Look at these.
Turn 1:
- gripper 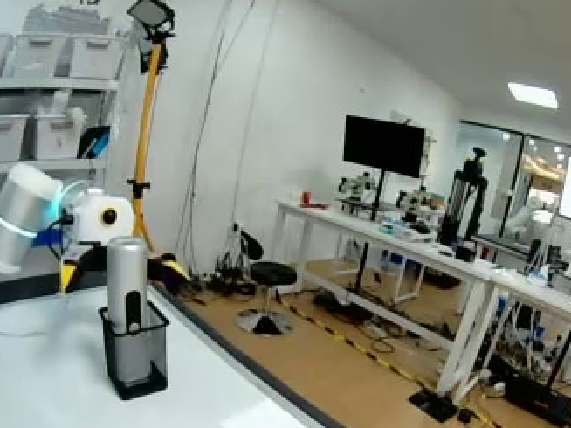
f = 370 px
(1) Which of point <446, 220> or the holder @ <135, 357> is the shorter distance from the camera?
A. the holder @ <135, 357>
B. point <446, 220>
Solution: A
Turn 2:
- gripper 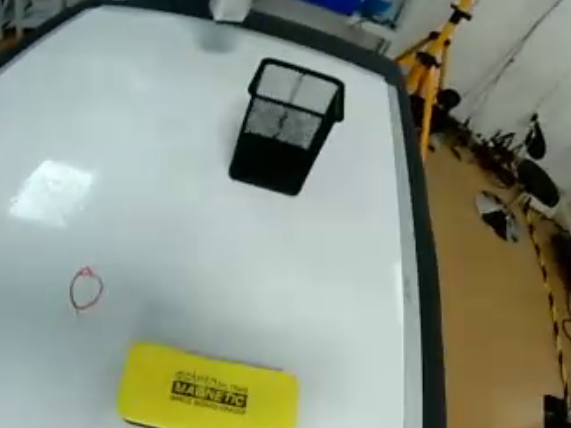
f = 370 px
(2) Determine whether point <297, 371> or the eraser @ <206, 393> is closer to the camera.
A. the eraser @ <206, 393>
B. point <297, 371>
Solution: A
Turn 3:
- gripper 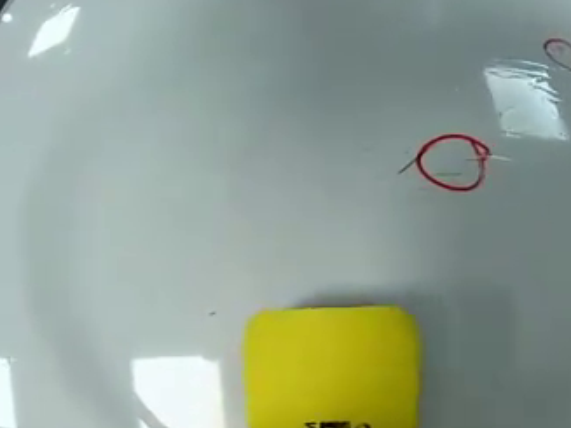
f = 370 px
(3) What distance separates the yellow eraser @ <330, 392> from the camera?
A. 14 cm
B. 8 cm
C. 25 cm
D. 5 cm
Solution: B
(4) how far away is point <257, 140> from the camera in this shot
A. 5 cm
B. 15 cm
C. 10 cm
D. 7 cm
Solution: B
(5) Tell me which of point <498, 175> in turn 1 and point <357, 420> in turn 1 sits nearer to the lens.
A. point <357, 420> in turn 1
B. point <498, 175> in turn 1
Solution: A
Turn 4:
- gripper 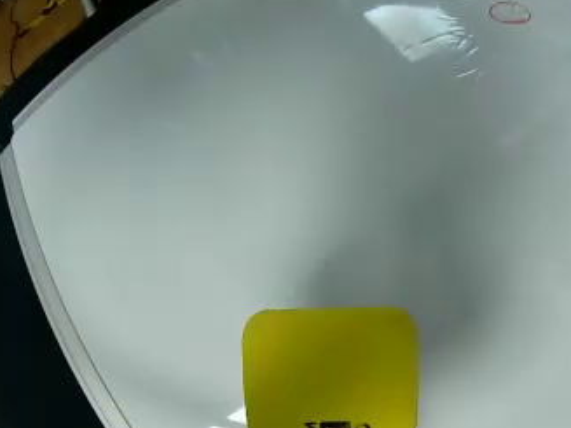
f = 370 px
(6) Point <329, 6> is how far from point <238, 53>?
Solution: 7 cm
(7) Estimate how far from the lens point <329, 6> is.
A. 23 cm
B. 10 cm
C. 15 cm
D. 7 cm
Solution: A
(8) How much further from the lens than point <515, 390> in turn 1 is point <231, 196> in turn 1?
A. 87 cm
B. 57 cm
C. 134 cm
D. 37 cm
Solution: C
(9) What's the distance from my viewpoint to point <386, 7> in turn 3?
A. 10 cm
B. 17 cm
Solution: B
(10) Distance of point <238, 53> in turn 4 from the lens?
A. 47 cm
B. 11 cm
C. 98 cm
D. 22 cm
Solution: D
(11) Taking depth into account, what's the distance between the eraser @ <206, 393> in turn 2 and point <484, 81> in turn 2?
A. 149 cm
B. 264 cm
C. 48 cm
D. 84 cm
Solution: B
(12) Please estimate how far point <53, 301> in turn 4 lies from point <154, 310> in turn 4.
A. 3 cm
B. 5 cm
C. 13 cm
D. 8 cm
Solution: D
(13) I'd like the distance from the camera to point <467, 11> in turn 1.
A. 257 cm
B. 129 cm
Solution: A
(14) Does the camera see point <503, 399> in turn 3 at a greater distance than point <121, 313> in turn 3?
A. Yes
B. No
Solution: B
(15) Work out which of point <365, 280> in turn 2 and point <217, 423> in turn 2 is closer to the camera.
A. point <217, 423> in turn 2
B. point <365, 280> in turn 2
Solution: A
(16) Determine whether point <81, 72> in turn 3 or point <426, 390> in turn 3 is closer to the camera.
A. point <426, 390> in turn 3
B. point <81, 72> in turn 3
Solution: A
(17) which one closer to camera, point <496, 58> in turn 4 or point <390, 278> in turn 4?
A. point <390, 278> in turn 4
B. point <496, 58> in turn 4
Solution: A
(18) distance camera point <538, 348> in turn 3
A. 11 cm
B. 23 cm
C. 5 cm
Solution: A
